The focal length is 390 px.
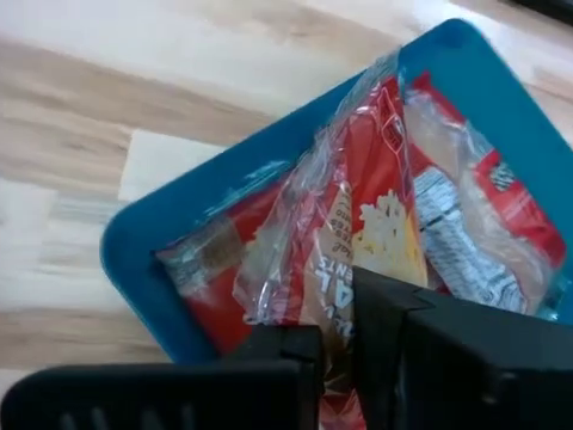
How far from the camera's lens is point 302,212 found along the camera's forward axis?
0.10 m

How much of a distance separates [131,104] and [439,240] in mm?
189

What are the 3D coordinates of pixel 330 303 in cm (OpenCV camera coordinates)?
(1.0, 1.9, 8.4)

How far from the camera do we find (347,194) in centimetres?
10.3

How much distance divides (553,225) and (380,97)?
206mm

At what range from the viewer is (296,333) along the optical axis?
68 millimetres

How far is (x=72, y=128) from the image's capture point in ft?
0.68

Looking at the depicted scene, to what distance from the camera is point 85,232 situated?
198mm

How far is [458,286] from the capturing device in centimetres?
20.6

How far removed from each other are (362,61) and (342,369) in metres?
0.28

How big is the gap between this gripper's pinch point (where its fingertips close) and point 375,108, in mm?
56

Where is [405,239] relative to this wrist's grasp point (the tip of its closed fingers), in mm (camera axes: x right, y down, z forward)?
(25, -12, 11)

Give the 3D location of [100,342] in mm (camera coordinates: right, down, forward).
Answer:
(-91, 62, 189)

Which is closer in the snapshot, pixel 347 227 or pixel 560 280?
pixel 347 227

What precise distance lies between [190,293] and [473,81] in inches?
8.67

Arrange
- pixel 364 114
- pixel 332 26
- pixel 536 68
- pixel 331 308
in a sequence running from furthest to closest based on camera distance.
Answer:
pixel 536 68 → pixel 332 26 → pixel 364 114 → pixel 331 308

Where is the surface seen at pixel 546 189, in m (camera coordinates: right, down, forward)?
(0.174, -0.017, 0.254)

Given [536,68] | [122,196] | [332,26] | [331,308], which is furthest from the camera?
[536,68]

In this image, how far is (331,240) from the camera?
93 millimetres

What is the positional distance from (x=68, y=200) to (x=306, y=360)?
7.22 inches

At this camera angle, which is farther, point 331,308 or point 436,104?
point 436,104

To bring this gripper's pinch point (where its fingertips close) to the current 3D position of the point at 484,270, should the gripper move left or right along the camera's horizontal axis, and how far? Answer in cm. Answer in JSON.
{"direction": "right", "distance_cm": 9.8}

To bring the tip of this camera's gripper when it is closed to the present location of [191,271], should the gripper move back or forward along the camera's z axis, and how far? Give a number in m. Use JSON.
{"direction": "forward", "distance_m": 0.076}

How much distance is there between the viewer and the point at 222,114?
24.6 centimetres

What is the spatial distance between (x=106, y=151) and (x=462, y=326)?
0.21 m

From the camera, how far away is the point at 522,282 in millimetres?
225
